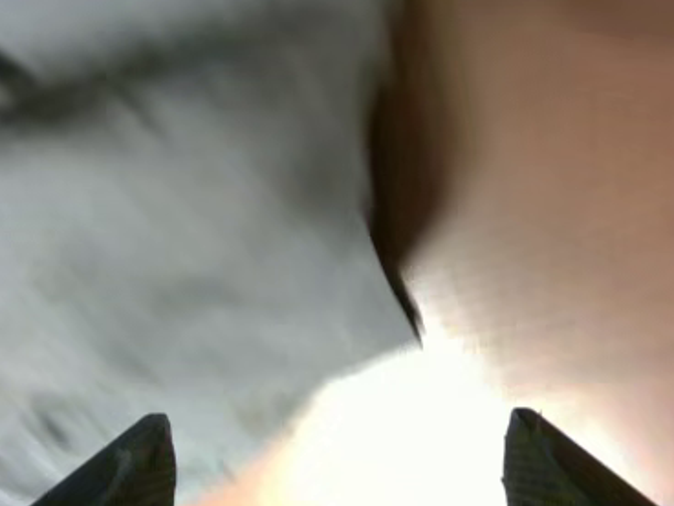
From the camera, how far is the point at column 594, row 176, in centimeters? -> About 18.7 cm
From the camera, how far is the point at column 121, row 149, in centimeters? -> About 22.2 cm
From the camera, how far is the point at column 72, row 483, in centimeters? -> About 7.0 cm
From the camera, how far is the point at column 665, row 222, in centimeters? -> About 18.6 cm
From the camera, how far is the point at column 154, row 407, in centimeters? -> About 25.4 cm
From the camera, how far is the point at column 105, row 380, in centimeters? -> About 25.6 cm
